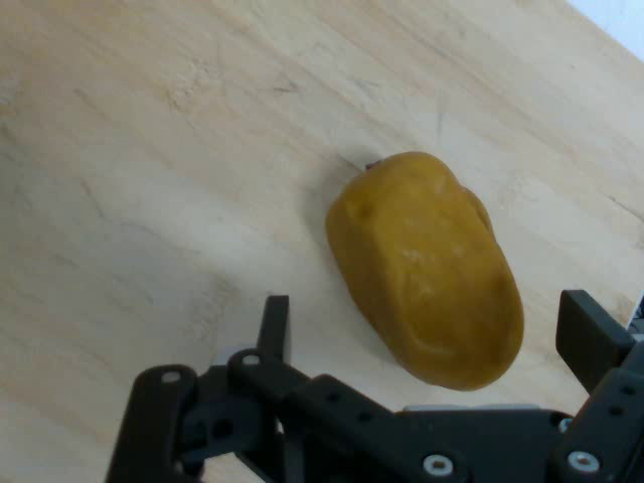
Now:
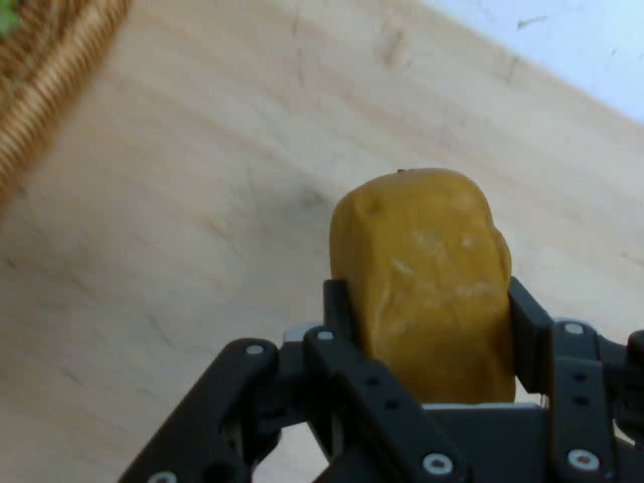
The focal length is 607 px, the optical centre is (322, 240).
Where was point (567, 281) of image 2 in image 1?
[548, 217]
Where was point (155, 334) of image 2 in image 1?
[89, 203]
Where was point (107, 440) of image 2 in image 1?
[19, 309]
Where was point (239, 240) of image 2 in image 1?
[199, 118]
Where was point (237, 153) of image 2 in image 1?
[209, 21]
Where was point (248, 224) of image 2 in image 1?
[210, 102]
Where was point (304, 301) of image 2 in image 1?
[262, 194]
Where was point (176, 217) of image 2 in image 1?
[129, 80]
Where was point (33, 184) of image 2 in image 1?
out of view
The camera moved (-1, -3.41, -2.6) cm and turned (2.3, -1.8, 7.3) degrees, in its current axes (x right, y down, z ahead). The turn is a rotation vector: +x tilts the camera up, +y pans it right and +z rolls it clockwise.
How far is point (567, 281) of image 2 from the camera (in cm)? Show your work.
Same point in image 1: (548, 217)
Lens distortion: small
Corrected for the turn = (548, 217) rotated by (-2.3, 1.8, -7.3) degrees = (566, 211)
Parallax in y = 211 − 281 = -70 px
Pixels from centre = 211 − 240 = -29 px
Depth = (focal length × move down − pixels from centre × move ahead) ÷ parallax = (607 × (-3.41) − (-29) × (-2.6)) ÷ (-70) = (-2069.87 − 75.4) ÷ (-70) = -2145.27 ÷ (-70) = 30.6 cm
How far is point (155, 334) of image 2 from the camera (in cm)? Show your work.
Same point in image 1: (89, 203)
Lens distortion: small
Corrected for the turn = (89, 203) rotated by (-2.3, 1.8, -7.3) degrees = (110, 256)
Parallax in y = 256 − 334 = -78 px
Pixels from centre = 256 − 240 = 16 px
Depth = (focal length × move down − pixels from centre × move ahead) ÷ parallax = (607 × (-3.41) − 16 × (-2.6)) ÷ (-78) = (-2069.87 − (-41.6)) ÷ (-78) = -2028.27 ÷ (-78) = 26.0 cm
